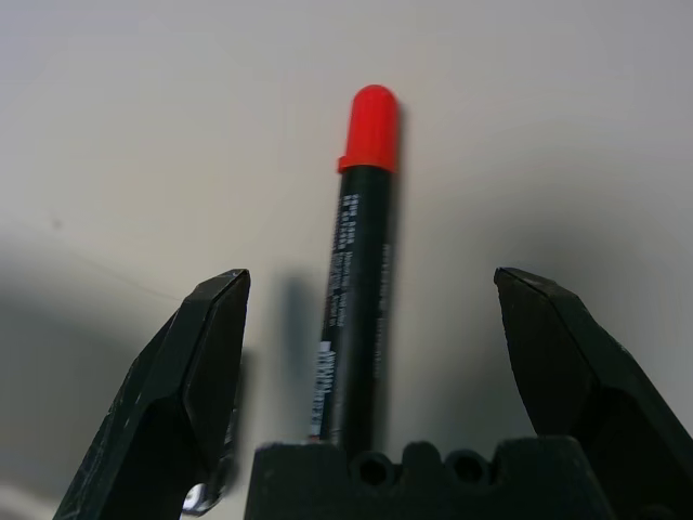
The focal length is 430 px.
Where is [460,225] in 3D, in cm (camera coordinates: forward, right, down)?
(13.5, 3.8, -1.1)

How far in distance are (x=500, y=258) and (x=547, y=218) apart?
2.0 cm

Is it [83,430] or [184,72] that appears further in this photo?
[184,72]

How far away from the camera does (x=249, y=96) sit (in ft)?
0.510

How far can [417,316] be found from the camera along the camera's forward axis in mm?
129

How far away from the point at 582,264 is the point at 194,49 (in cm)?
15.8

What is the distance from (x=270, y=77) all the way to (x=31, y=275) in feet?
0.357

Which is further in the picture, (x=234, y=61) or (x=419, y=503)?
(x=234, y=61)

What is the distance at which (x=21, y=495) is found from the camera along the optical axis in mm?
128

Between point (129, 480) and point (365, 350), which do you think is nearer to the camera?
point (129, 480)

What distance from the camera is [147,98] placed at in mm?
160

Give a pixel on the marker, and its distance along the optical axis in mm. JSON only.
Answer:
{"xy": [355, 293], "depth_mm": 118}

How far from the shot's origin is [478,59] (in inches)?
5.90

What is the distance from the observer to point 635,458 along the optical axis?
7.0 centimetres

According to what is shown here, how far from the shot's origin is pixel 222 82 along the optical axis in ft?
0.519

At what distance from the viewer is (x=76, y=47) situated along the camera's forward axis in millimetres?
170

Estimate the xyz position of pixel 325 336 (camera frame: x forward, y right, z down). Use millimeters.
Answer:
(118, -4, 21)

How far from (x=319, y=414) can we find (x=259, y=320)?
3.7cm
